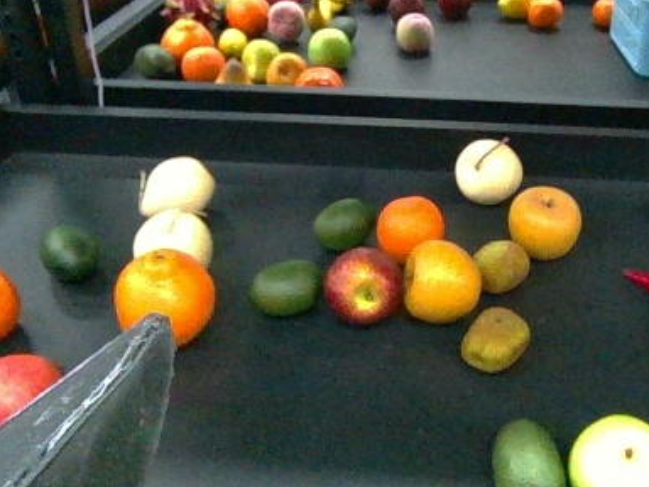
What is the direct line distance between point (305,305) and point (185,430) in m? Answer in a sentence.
I'd say 0.17 m.
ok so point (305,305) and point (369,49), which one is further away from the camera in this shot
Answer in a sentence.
The more distant is point (369,49).
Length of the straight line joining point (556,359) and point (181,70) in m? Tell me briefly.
Roughly 0.89 m.
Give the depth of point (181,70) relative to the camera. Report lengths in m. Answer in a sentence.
That's 1.25 m.
